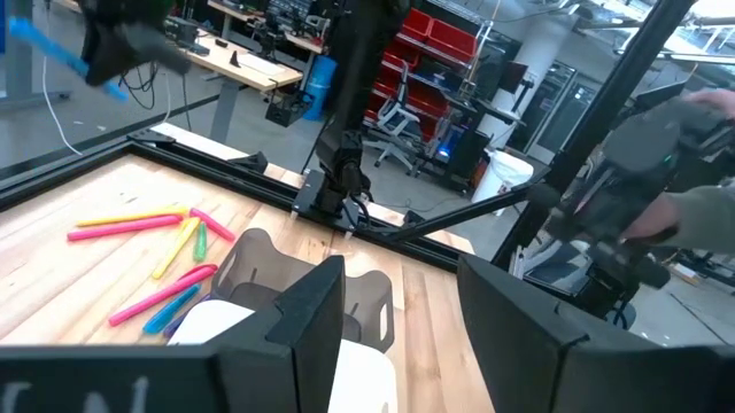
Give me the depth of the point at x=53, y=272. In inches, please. 15.4 in
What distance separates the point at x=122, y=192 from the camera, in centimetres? 55.1 cm
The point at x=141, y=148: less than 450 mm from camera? no
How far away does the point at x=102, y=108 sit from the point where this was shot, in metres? 2.600 m
